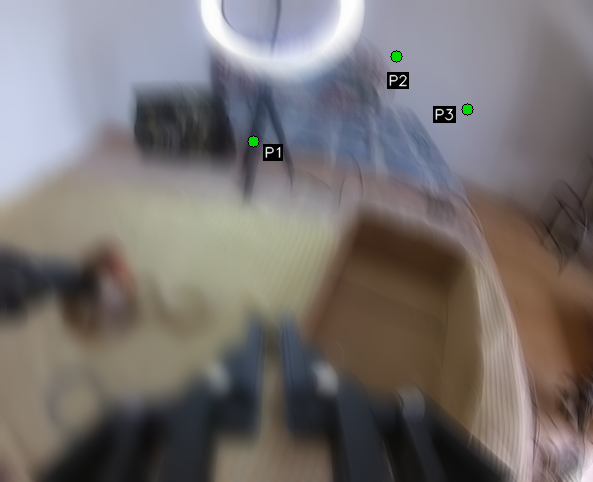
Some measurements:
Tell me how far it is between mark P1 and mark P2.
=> approx. 1.311 m
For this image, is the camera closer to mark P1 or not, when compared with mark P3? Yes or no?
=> yes
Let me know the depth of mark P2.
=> approx. 1.226 m
